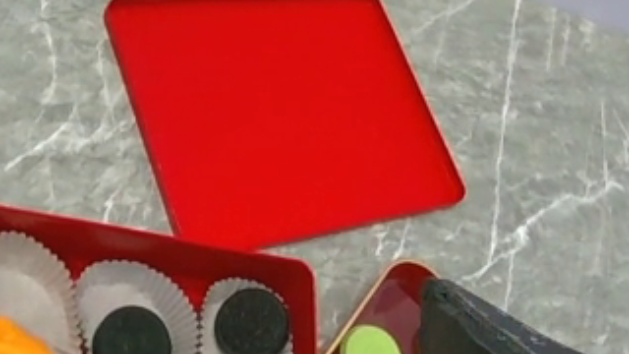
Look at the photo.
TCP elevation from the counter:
30 cm
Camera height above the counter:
43 cm
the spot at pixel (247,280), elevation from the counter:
3 cm
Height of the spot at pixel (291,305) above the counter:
4 cm
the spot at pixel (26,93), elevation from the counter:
0 cm
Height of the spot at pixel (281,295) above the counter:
3 cm
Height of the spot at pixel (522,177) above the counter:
0 cm
